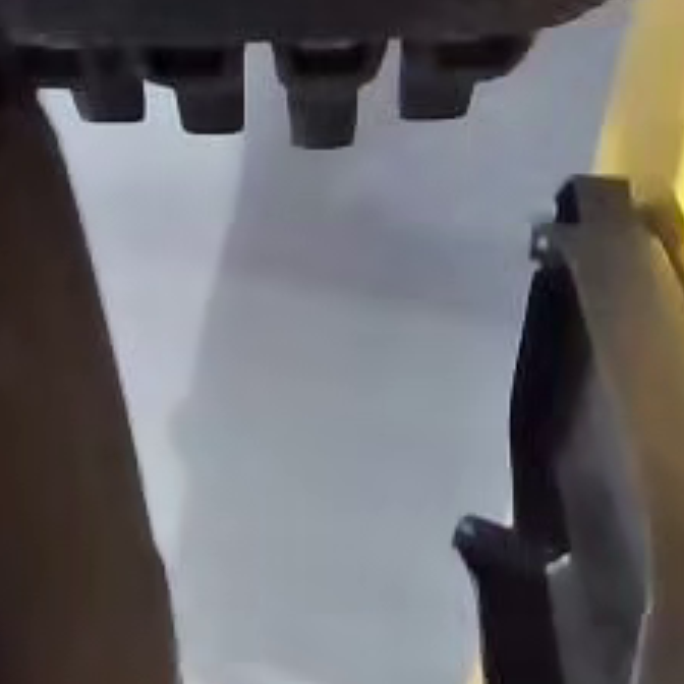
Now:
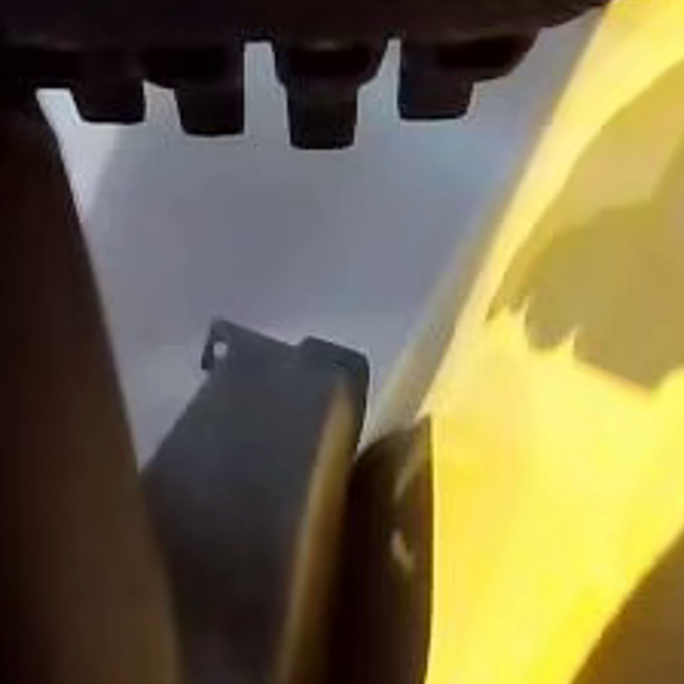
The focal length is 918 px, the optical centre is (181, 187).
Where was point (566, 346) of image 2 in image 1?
out of view
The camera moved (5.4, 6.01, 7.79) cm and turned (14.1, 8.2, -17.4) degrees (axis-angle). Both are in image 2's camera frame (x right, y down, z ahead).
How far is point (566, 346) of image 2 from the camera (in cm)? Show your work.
In image 1: out of view, so can't triangulate
Depth by eye ≈ 11.2 cm
